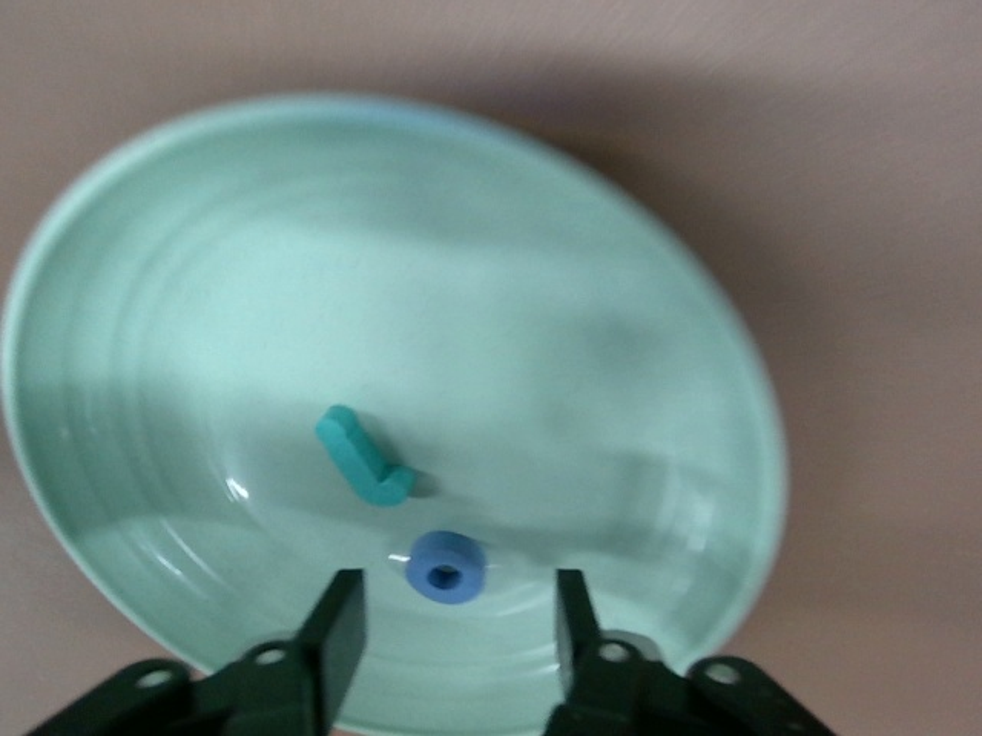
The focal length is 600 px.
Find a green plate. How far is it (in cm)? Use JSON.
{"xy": [278, 259], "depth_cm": 14.6}
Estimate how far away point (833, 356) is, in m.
0.147
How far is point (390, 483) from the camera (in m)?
0.167
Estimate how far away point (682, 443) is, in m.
0.151
